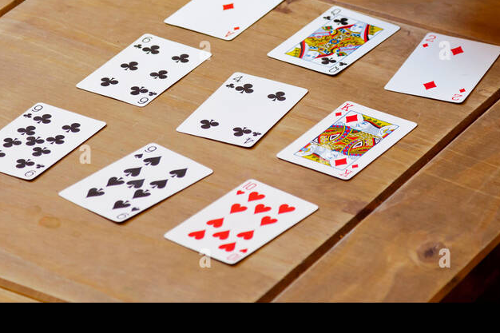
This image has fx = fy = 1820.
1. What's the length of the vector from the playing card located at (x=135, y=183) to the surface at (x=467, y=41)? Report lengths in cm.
30 centimetres.
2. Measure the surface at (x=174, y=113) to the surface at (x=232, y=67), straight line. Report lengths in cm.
7 centimetres.
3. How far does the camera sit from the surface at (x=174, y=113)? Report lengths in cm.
130 centimetres.
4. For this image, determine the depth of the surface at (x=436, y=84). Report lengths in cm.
132 centimetres.
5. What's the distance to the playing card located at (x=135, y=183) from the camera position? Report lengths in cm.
122 centimetres.
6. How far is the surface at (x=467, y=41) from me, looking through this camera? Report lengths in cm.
138 centimetres.
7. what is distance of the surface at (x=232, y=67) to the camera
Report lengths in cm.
135 centimetres.
